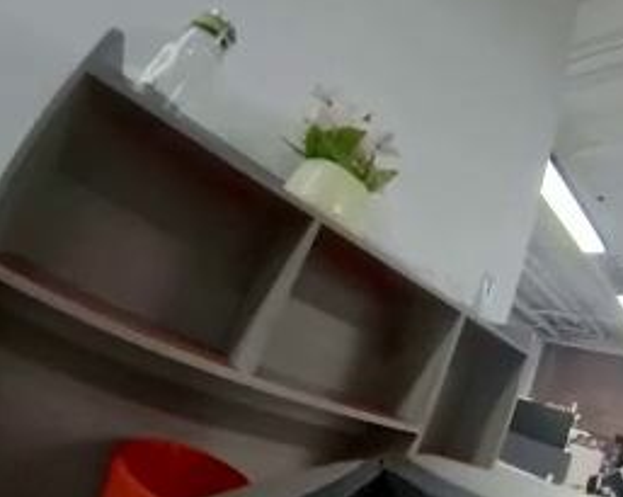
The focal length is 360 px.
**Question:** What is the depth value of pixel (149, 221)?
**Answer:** About 18.9 inches

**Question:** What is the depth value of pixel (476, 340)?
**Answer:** About 27.7 inches

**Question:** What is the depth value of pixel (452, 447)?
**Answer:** About 27.8 inches

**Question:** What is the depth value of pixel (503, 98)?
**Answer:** About 34.5 inches

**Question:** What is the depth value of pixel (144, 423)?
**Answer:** About 18.0 inches

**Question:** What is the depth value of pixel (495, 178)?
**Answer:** About 33.0 inches

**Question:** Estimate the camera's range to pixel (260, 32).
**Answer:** About 22.2 inches

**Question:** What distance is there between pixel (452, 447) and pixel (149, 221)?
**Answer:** About 29.5 inches

